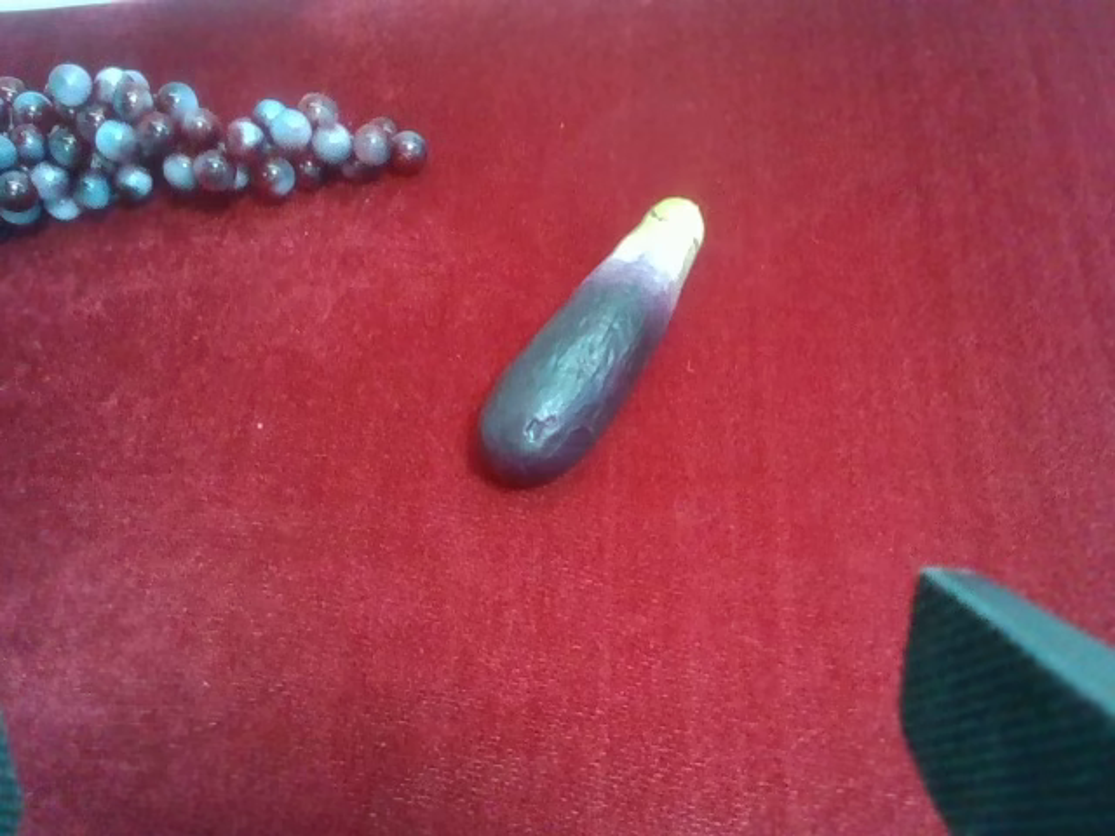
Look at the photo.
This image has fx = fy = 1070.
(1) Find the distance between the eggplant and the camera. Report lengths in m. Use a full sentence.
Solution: Along the camera's viewing axis, the eggplant is 0.392 m out.
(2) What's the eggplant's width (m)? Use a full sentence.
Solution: Edge to edge, the eggplant spans 0.040 m.
